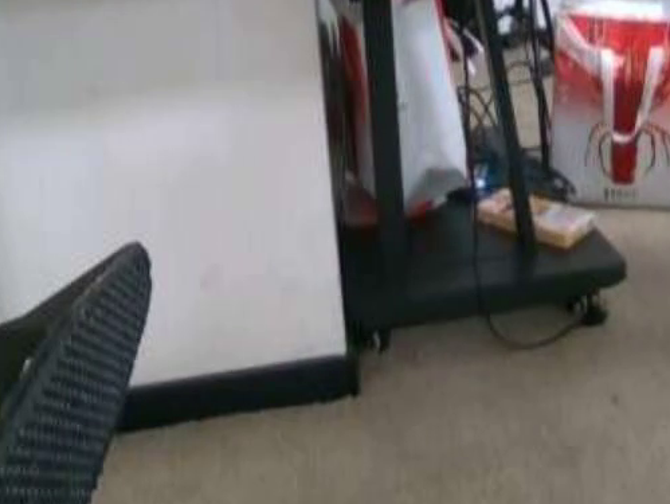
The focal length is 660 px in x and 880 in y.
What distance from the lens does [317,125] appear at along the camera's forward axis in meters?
0.82

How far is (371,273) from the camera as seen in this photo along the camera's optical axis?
104.1 cm

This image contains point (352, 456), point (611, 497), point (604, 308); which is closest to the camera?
point (611, 497)

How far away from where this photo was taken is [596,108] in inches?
49.59

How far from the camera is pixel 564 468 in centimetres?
76.8

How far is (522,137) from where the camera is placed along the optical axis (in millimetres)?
1664

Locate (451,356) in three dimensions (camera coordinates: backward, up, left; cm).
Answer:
(-98.0, -11.8, -17.8)

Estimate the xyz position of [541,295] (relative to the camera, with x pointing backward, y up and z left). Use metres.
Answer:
(-0.959, -0.048, -0.310)

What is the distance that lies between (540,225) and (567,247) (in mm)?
50

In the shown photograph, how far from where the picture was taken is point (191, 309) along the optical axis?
35.12 inches

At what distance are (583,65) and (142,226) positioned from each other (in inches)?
34.94

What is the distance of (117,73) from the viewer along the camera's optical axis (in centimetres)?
79.7

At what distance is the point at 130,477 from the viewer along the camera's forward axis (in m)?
0.87

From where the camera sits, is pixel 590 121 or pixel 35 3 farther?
pixel 590 121

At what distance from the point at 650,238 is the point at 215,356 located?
2.679 feet

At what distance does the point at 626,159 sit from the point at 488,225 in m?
0.36

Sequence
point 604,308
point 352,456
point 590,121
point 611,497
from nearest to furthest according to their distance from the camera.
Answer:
point 611,497 < point 352,456 < point 604,308 < point 590,121

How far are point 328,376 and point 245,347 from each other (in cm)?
11.9

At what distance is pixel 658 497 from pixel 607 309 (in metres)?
0.34

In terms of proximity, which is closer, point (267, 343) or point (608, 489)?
point (608, 489)

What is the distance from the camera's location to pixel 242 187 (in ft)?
2.77

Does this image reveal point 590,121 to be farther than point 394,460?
Yes

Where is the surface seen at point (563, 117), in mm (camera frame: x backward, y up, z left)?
(-1313, 207, -475)
